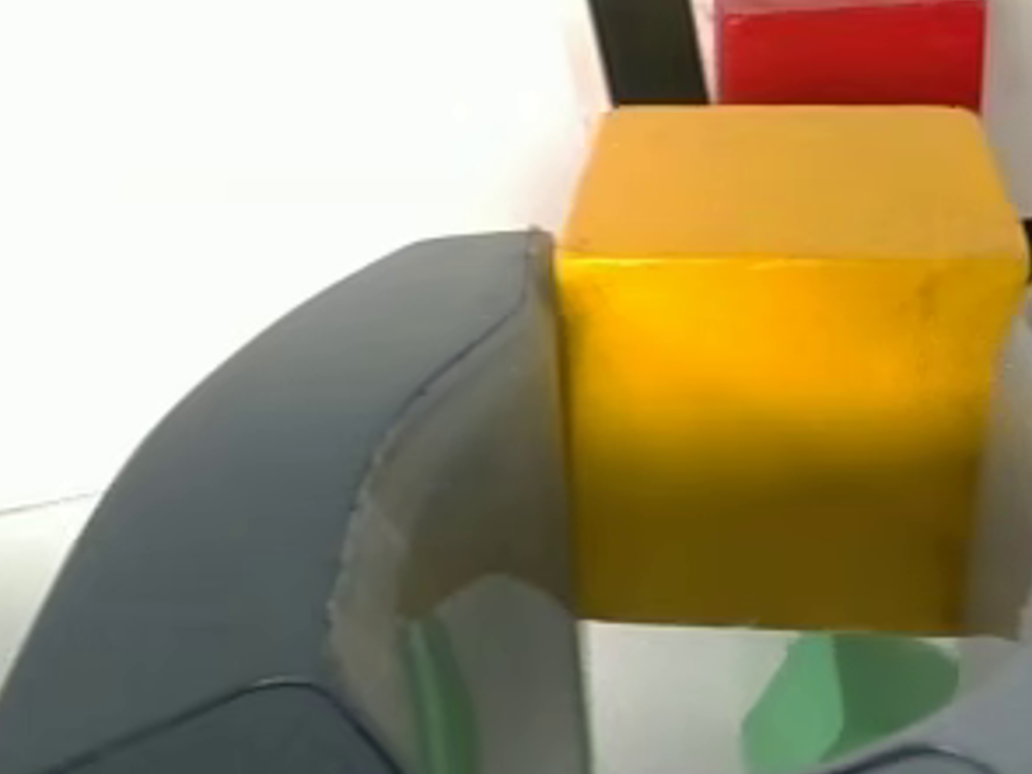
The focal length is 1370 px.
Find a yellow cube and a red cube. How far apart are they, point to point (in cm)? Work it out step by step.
Yellow cube: pixel (785, 281), depth ~ 11.0 cm
Red cube: pixel (848, 29), depth ~ 20.6 cm
Difference in the image plane ~ 5.1 cm
Depth difference = 20.6 - 11.0 = 9.6 cm
Straight-line distance = sqrt(difference in the image plane**2 + depth difference**2) = sqrt(5.1**2 + 9.6**2) = 10.9 cm
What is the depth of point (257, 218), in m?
0.268
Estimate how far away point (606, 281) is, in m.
0.113
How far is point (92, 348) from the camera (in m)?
0.282
